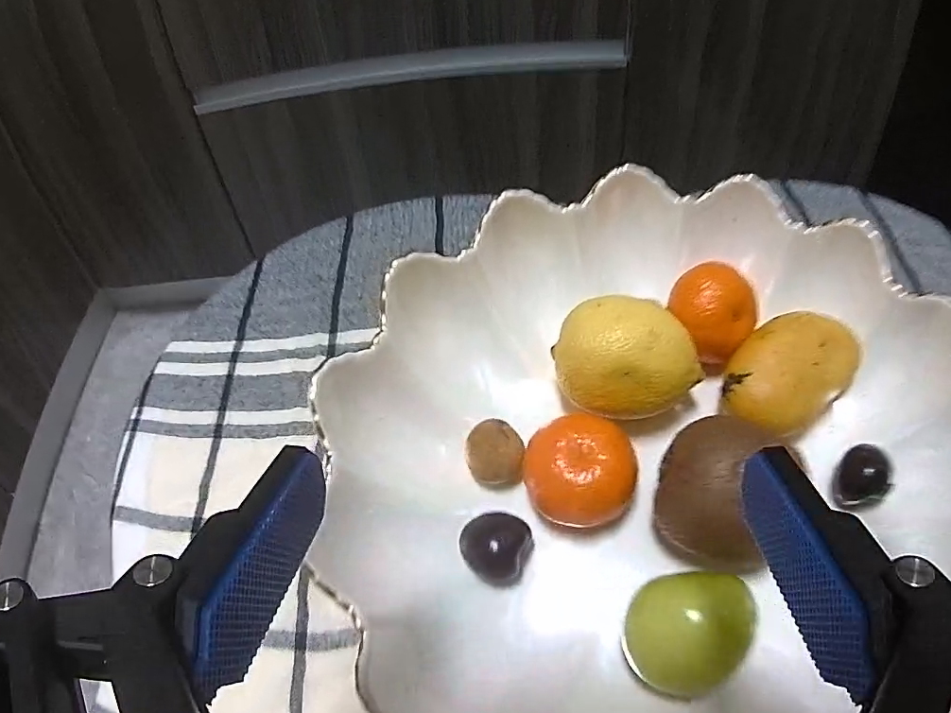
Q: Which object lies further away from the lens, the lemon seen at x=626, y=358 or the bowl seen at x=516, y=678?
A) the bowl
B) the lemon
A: B
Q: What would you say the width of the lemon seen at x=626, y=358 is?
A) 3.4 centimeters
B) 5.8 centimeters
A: B
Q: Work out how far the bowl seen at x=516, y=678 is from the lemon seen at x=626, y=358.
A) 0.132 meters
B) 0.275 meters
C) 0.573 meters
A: A
